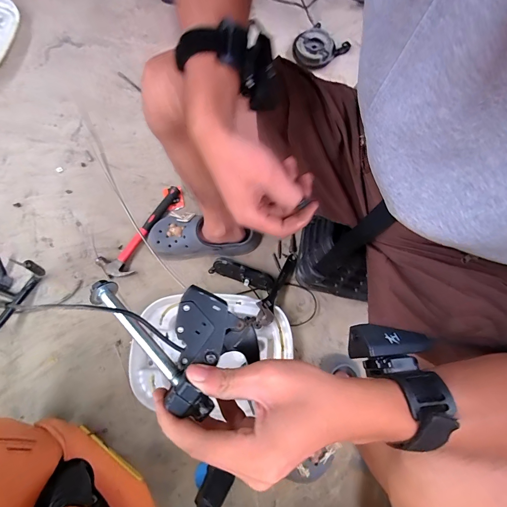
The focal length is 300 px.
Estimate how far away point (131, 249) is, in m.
0.760
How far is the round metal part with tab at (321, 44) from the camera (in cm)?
88.8
